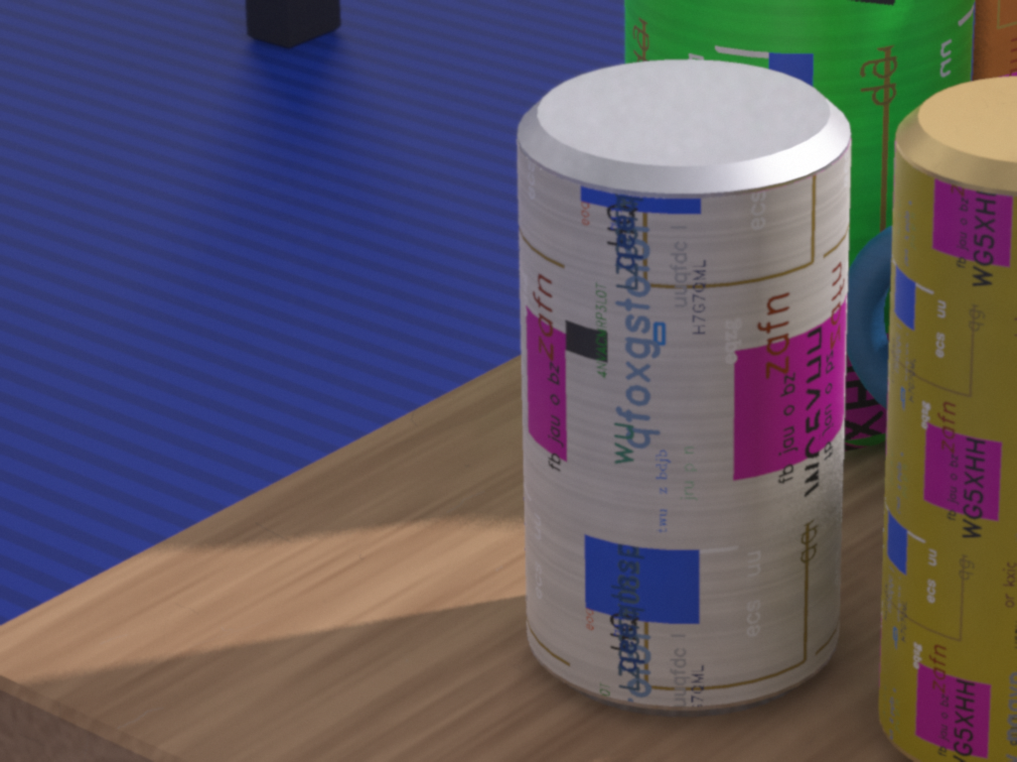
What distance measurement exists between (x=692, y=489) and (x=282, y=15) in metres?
2.328

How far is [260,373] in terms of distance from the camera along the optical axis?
2.436 meters

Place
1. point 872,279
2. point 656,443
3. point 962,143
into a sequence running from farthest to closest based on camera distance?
point 872,279, point 656,443, point 962,143

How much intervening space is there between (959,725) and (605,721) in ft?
0.252

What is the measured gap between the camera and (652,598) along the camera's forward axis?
0.716 meters

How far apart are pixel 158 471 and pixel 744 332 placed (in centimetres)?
163.8

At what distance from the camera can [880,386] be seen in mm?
809

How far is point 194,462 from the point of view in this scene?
2316mm

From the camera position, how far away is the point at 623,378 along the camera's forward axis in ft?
2.285

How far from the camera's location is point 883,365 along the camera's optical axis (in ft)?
2.651

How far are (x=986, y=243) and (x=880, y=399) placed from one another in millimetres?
164

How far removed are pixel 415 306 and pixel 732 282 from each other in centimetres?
185.0

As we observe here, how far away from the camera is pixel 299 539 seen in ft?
2.640

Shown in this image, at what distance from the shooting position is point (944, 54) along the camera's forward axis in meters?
0.803

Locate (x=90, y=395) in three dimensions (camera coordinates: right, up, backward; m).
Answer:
(-0.283, -0.010, -2.410)

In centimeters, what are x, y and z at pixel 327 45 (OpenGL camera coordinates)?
(-15.4, 28.5, -302.0)

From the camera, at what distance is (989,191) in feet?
2.118

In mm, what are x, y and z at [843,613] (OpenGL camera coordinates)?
(72, -50, -769)

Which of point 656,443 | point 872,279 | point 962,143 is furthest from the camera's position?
point 872,279

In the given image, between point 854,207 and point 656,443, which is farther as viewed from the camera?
point 854,207

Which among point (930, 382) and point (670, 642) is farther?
point (670, 642)

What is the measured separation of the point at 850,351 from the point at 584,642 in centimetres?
11.9
